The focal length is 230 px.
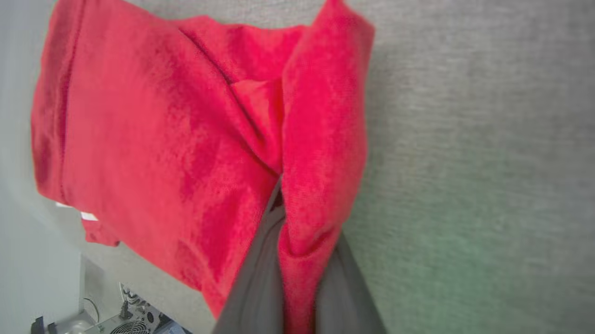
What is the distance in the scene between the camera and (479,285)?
8.2 centimetres

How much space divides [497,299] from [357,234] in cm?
5.5

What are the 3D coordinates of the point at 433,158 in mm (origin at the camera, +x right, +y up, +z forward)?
(52, 2, 86)

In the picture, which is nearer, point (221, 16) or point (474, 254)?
point (474, 254)

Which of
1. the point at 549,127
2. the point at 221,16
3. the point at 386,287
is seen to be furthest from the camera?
the point at 221,16

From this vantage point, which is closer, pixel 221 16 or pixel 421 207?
pixel 421 207

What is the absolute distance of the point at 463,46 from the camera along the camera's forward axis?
80 millimetres

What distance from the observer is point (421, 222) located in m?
0.089

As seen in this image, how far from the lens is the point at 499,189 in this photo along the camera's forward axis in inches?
3.07

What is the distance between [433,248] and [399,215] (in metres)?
0.018

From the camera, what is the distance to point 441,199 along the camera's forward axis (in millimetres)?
86

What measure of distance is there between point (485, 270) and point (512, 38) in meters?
0.084

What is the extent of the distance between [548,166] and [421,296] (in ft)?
0.215

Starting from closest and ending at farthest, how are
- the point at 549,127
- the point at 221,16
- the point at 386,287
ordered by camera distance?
the point at 549,127 < the point at 386,287 < the point at 221,16

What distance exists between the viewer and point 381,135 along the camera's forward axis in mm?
93

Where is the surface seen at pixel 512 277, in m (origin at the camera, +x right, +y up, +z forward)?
(0.078, -0.041, 0.078)

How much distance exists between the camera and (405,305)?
0.307 feet

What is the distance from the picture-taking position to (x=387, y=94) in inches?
3.59

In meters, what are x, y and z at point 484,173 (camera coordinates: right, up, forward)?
(0.067, -0.003, 0.080)

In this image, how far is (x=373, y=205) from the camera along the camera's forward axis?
0.096 meters

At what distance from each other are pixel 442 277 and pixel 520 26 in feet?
0.312
